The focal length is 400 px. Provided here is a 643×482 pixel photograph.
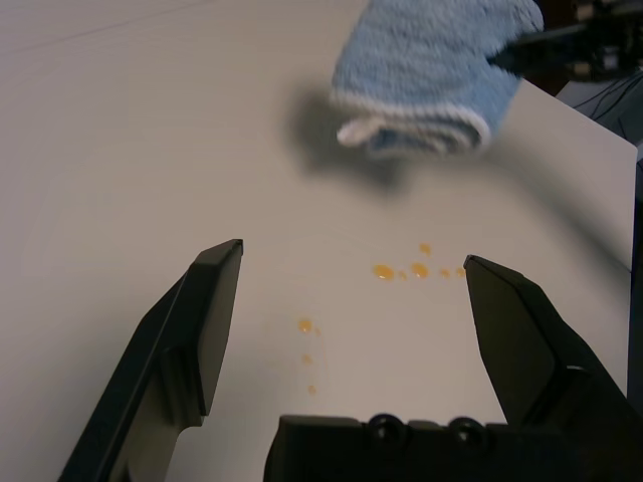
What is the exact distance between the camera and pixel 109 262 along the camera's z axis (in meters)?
0.245

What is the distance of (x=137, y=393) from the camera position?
6.6cm

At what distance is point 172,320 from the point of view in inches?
3.18

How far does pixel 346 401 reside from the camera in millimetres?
241

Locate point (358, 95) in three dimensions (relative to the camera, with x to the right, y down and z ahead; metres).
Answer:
(0.024, -0.096, 0.257)

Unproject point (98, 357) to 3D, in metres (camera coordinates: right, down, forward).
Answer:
(-0.120, 0.062, 0.213)

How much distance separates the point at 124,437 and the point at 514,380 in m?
0.082

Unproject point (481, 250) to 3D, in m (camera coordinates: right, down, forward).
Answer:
(0.143, 0.006, 0.355)

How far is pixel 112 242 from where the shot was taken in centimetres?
25.3

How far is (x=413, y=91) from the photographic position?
0.839ft

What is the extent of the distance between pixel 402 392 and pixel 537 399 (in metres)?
0.180

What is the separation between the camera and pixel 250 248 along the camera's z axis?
283 millimetres

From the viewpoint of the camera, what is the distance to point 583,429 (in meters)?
0.076

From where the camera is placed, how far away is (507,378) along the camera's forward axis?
0.095 meters

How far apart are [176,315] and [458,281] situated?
0.282 metres
